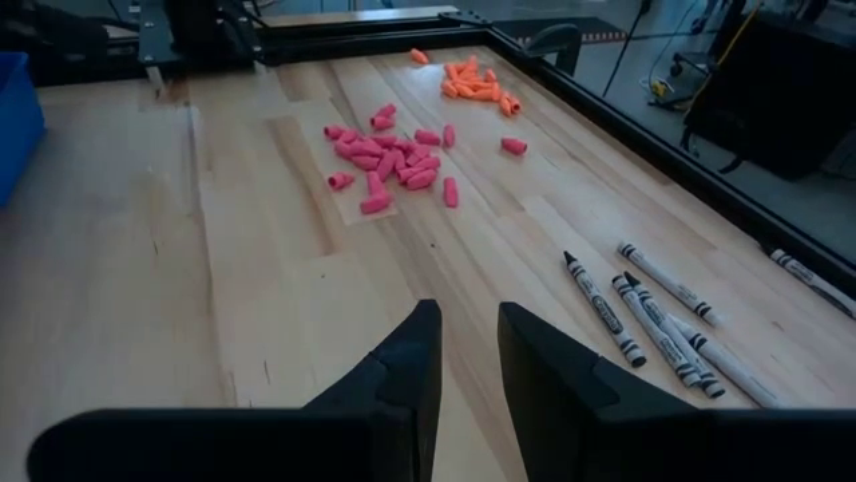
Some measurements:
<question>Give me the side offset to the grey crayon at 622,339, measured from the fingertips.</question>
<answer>right by 99 mm</answer>
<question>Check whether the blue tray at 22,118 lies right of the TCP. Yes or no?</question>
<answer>no</answer>
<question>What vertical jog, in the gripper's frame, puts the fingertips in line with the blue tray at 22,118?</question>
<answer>up by 28 mm</answer>
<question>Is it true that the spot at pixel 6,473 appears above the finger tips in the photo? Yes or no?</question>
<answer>no</answer>
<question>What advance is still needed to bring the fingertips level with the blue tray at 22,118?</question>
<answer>257 mm</answer>
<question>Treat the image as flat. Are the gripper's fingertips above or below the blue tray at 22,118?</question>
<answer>below</answer>
